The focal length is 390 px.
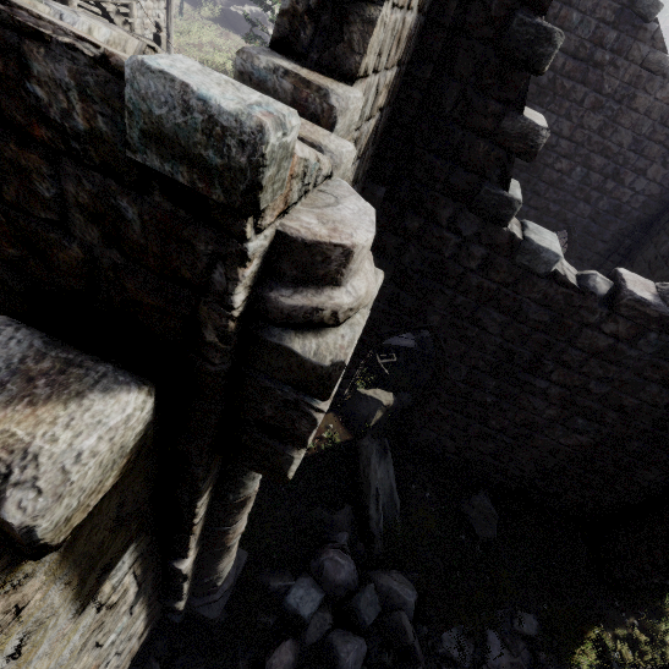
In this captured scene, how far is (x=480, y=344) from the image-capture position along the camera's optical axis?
7.52m

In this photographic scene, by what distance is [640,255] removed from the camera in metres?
13.1

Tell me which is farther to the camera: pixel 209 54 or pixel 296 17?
pixel 209 54

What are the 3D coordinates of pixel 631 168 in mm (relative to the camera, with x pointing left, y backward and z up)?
(-9910, -12526, 5532)

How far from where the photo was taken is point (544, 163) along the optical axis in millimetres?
13212

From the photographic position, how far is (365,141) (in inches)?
173

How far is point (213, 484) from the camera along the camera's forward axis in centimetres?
314

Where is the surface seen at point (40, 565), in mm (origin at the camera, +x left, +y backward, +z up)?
(1252, -1746, -991)

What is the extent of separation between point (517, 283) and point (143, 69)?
21.5 feet

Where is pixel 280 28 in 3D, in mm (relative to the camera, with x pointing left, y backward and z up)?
(367, -2737, 2130)

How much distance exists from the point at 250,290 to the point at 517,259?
19.0ft

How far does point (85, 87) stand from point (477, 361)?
7.63 metres

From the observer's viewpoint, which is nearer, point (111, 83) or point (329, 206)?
point (111, 83)

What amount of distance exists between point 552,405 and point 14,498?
28.5 ft

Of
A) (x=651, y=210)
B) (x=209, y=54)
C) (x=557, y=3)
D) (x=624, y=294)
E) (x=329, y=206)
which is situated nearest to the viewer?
(x=329, y=206)

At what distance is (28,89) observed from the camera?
1.29 m

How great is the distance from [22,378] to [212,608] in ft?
19.3

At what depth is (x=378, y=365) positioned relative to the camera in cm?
1148

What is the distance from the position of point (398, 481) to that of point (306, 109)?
887 centimetres

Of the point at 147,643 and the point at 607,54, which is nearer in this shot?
the point at 147,643

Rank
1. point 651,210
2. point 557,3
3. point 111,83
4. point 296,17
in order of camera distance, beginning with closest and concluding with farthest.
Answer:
point 111,83, point 296,17, point 557,3, point 651,210

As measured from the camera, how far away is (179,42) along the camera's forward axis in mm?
23954

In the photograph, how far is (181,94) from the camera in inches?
44.1
